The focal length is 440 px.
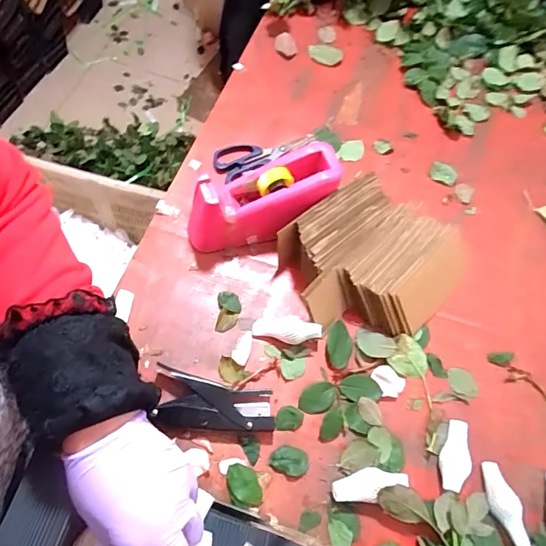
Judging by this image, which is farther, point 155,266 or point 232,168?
point 232,168

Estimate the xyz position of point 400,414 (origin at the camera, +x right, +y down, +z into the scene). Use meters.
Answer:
(0.150, 0.170, 0.544)

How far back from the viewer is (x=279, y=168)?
565 millimetres

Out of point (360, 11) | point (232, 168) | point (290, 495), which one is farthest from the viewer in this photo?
point (360, 11)

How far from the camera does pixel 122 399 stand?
0.927ft

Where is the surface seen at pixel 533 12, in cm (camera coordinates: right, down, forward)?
(45.8, -46.3, 85.0)

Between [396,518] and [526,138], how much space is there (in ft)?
2.03

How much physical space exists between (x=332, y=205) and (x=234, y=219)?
0.416 feet

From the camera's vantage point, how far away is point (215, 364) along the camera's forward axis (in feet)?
1.78

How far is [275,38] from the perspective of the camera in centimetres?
81.5

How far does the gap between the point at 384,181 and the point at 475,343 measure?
0.28 meters

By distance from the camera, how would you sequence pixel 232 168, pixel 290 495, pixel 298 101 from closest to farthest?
pixel 290 495, pixel 232 168, pixel 298 101

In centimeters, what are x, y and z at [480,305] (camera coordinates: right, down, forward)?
(27.3, 4.5, 62.3)

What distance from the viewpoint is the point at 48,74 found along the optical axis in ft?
5.69

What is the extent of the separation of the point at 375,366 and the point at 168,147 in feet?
4.18

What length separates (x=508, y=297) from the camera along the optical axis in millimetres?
635

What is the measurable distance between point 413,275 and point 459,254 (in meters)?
0.09

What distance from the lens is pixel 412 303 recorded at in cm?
57.6

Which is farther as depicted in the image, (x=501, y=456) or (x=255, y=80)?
(x=255, y=80)

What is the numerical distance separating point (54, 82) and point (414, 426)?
1.90 metres

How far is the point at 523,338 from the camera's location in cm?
61.2

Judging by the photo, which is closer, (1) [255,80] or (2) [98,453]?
(2) [98,453]

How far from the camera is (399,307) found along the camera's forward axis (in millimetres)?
563
